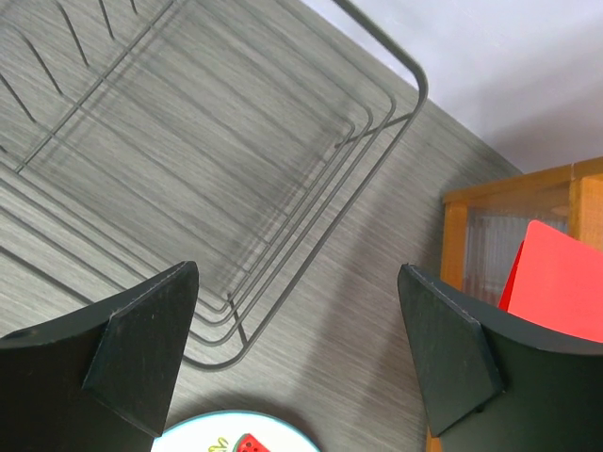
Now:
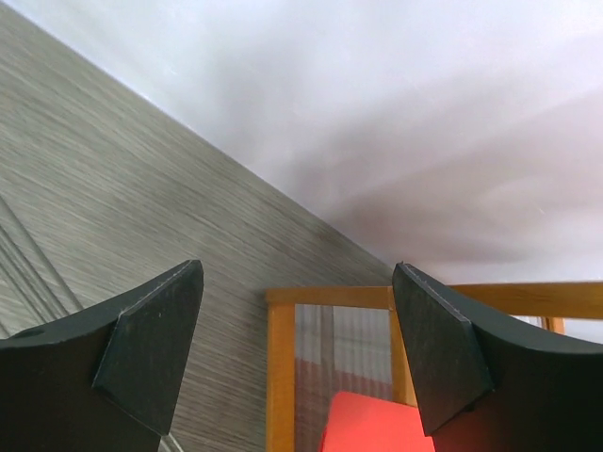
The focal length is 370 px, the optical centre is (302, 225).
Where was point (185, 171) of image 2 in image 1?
[385, 101]
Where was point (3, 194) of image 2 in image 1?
[276, 113]
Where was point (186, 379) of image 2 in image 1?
[382, 253]
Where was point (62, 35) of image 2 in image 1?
[309, 1]
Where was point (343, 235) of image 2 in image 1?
[507, 160]
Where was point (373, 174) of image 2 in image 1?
[552, 95]
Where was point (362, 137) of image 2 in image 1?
[550, 59]
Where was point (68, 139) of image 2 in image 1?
[311, 77]
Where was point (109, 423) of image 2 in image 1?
on the gripper
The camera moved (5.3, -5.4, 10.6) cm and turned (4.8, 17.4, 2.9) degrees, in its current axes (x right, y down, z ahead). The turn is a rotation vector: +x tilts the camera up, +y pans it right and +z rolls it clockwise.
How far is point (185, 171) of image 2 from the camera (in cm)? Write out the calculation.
Same point in image 1: (385, 101)
Lens distortion: small
With the camera's turn undone = (385, 101) rotated by (-4.8, -17.4, -2.9) degrees = (265, 136)
Parallax in x = 265 − 185 = 80 px
Pixels from centre = 265 − 302 = -37 px
Depth = (focal length × move right − pixels from centre × move ahead) ÷ parallax = (370 × 5.3 − (-37) × 10.6) ÷ 80 = (1961 − (-392.2)) ÷ 80 = 2353.2 ÷ 80 = 29.4 cm
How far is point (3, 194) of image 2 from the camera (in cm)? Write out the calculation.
Same point in image 1: (276, 113)
Lens distortion: small
With the camera's turn undone = (276, 113) rotated by (-4.8, -17.4, -2.9) degrees = (153, 144)
Parallax in x = 153 − 3 = 150 px
Pixels from centre = 153 − 302 = -149 px
Depth = (focal length × move right − pixels from centre × move ahead) ÷ parallax = (370 × 5.3 − (-149) × 10.6) ÷ 150 = (1961 − (-1579.4)) ÷ 150 = 3540.4 ÷ 150 = 23.6 cm
